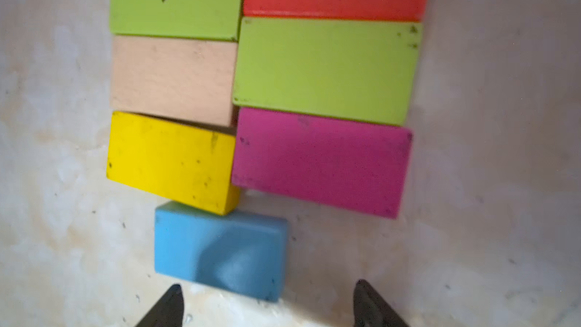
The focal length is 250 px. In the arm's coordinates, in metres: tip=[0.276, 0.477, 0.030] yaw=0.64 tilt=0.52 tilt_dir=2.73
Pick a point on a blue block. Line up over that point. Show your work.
Blue block: pixel (220, 249)
Where the gripper would land: (267, 298)
Error right in the picture ≈ -0.020 m
Error up in the picture ≈ 0.016 m
Picture right, in the arm's axes = (cos(yaw), sin(yaw)) = (cos(0.64), sin(0.64)) = (0.802, 0.597)
Picture up, in the arm's axes = (-sin(yaw), cos(yaw)) = (-0.597, 0.802)
Move = error right * picture right + error up * picture up = -0.020 * (0.802, 0.597) + 0.016 * (-0.597, 0.802) = (-0.026, 0.001) m
Target = tip + move = (0.276, 0.477) + (-0.026, 0.001) = (0.250, 0.478) m
Length of the move = sqrt((-0.026)^2 + 0.001^2) = 0.026 m
Lined up before the move (within 0.02 m)? 0.026 >= 0.02, so no
